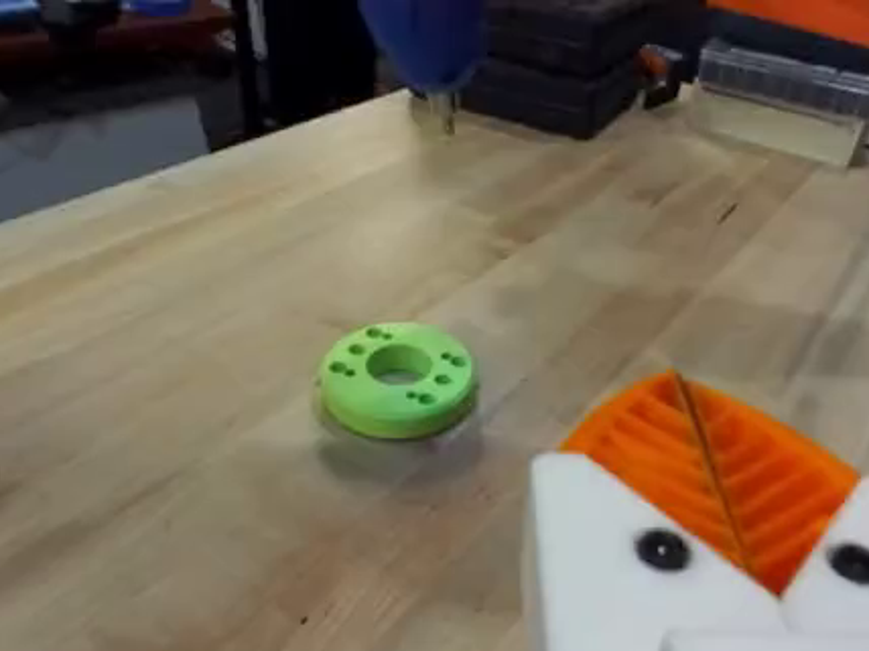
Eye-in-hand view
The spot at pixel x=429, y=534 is 0 inches above the table.
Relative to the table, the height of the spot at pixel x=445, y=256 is 0 inches.
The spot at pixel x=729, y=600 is 8 inches above the table.
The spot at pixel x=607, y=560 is 8 inches above the table.
